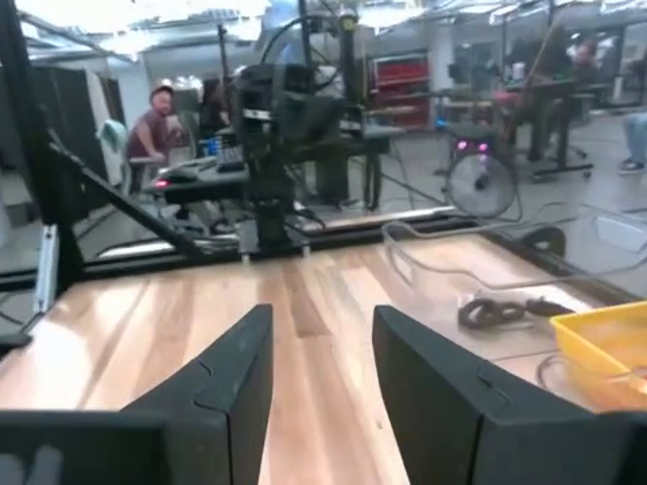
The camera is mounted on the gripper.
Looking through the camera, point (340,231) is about 826 mm away.
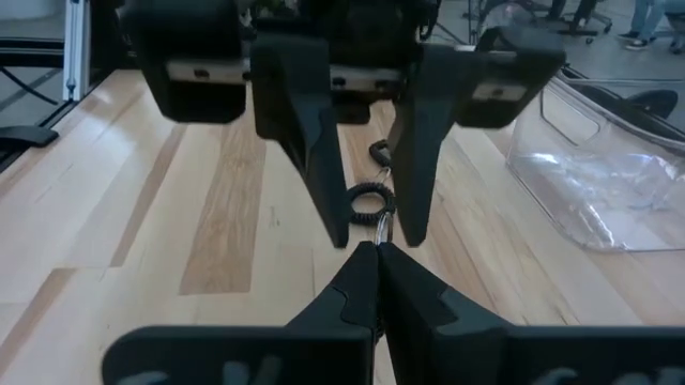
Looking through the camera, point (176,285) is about 230 mm away.
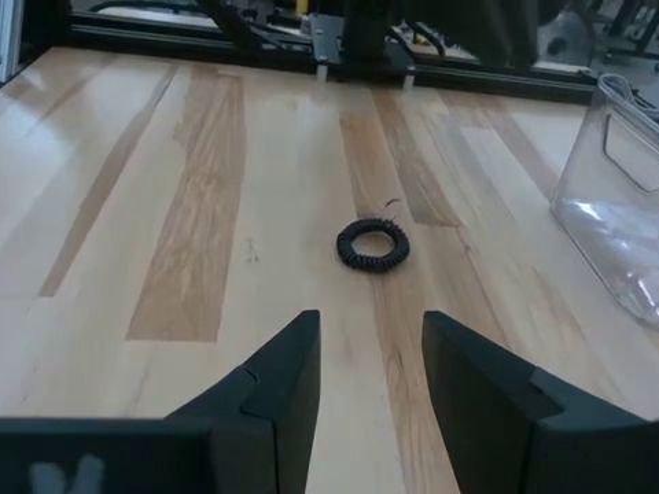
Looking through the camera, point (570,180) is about 347 mm away.
